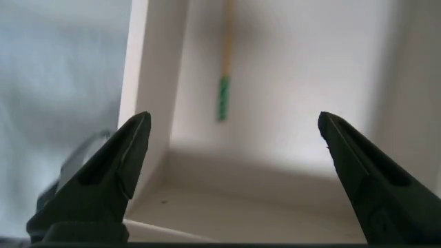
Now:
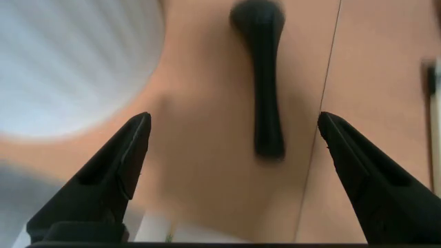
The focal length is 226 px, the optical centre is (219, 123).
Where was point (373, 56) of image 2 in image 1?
out of view
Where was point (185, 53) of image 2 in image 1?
out of view
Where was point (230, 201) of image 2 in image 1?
out of view
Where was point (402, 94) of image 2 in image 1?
out of view
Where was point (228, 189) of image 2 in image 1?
out of view
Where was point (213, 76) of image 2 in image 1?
out of view
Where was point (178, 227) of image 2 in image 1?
out of view
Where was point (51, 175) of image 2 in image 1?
out of view
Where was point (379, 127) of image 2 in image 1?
out of view
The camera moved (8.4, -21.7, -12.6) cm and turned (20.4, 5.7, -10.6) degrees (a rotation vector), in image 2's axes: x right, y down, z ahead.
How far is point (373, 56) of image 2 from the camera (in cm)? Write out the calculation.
Match in image 1: out of view, so can't triangulate
Depth ≈ 20.4 cm
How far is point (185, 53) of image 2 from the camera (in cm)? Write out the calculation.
Match in image 1: out of view, so can't triangulate
Depth ≈ 20.3 cm
